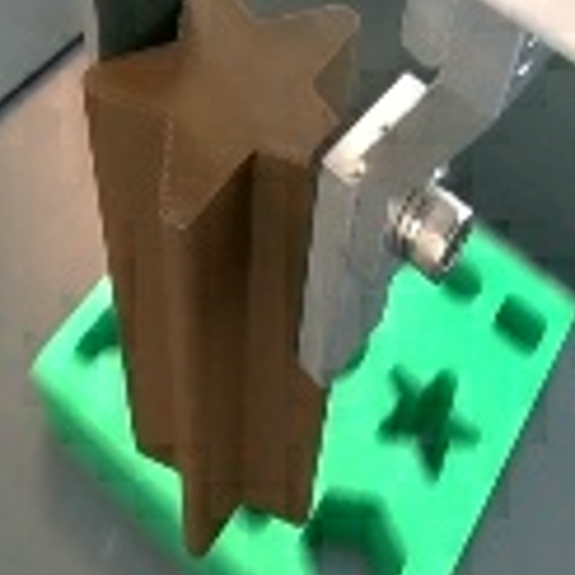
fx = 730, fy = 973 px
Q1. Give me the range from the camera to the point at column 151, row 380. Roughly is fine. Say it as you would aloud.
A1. Eighteen centimetres.

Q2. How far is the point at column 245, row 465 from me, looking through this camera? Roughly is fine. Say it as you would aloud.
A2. Eighteen centimetres.

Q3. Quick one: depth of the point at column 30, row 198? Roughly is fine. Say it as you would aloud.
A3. Fifty-two centimetres.

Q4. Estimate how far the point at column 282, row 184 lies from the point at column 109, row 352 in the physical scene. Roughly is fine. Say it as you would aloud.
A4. Thirty-three centimetres.

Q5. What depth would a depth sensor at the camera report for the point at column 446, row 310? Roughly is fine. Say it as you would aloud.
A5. Forty-five centimetres.

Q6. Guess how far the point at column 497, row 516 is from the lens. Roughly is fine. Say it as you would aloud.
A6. Forty-four centimetres.

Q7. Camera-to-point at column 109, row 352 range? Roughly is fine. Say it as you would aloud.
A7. Forty-four centimetres.

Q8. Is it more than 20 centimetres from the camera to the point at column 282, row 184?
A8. No.

